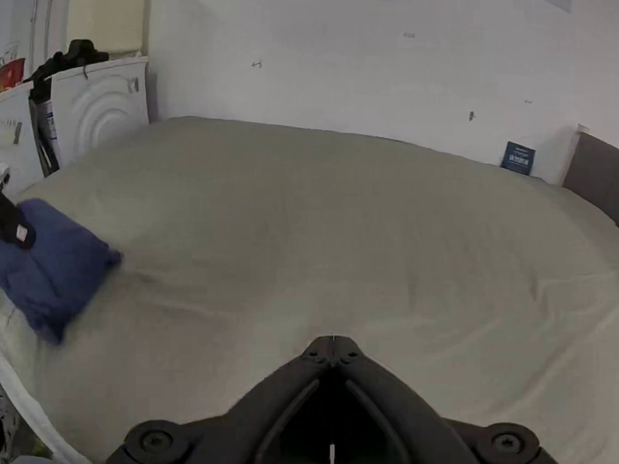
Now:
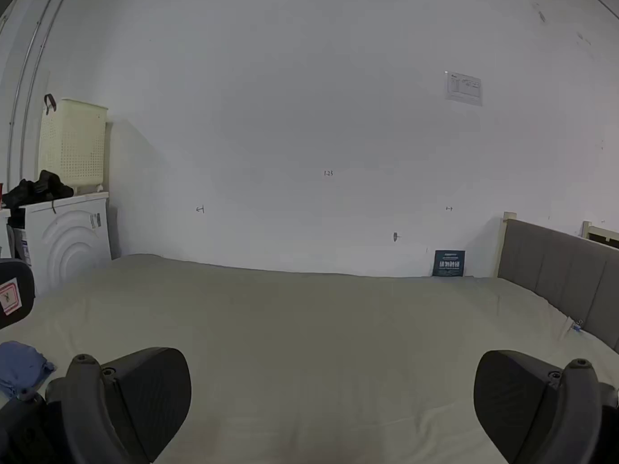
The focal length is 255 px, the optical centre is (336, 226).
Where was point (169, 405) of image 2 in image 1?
on the gripper
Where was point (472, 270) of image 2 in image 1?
[539, 172]
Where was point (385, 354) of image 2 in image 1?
[482, 217]
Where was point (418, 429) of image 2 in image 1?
[536, 297]
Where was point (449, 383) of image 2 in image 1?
[549, 259]
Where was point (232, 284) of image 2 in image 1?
[295, 138]
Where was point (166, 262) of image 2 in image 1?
[213, 122]
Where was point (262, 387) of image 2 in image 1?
[358, 229]
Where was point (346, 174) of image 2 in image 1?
[428, 40]
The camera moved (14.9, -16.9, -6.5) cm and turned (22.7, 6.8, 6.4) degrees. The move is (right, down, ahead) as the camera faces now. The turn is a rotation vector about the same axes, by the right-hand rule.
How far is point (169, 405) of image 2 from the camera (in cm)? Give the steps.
Same point in image 1: it moves with the camera, so can't triangulate
Depth by eye ≈ 6.0 cm
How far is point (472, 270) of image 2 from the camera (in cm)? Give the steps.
Same point in image 1: (539, 172)
Lens distortion: too large to triangulate
Depth by eye ≈ 124.2 cm
